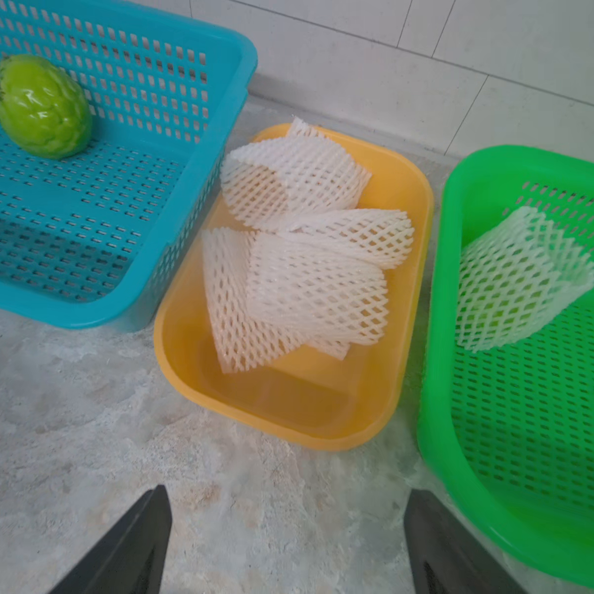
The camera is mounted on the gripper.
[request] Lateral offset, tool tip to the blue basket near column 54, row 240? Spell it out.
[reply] Twenty-two centimetres left.
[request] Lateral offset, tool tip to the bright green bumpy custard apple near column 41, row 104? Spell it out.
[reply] Twenty-two centimetres left.
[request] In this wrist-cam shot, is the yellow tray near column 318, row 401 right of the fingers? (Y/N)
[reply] Y.
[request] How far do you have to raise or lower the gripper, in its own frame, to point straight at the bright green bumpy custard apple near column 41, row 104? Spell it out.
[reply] Eleven centimetres up.
